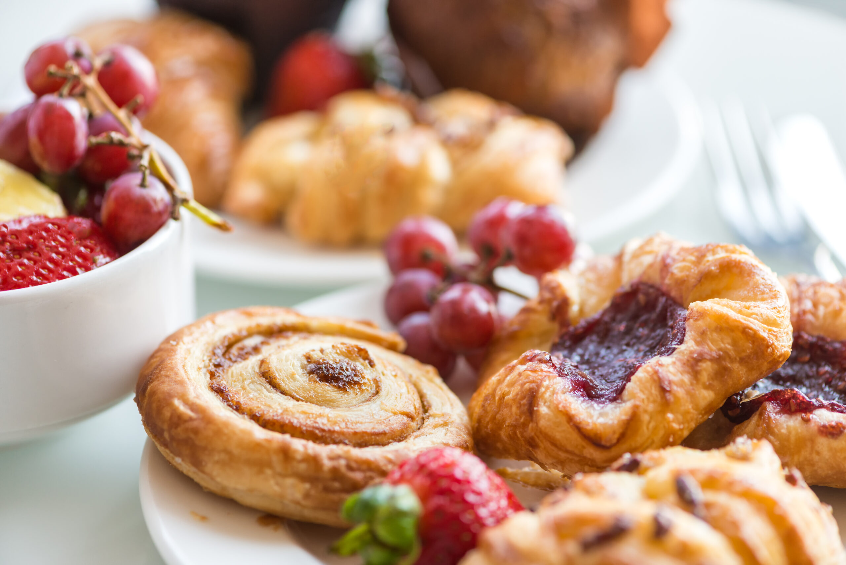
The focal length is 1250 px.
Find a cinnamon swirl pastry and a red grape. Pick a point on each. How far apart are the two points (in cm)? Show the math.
Cinnamon swirl pastry: at (293, 408), depth ≈ 31.2 cm
Red grape: at (57, 133), depth ≈ 33.5 cm
Offset across the image ≈ 9.7 cm
Depth offset = 33.5 - 31.2 = 2.3 cm
Total distance = √(offset across the image² + depth offset²) = √(9.7² + 2.3²) = 10.0 cm
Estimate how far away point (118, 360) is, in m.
0.33
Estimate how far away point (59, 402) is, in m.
0.33
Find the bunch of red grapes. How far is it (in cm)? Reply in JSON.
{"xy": [466, 286], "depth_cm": 36.5}
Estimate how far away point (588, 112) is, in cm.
51.7
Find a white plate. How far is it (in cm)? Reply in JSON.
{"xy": [596, 193], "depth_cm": 47.7}
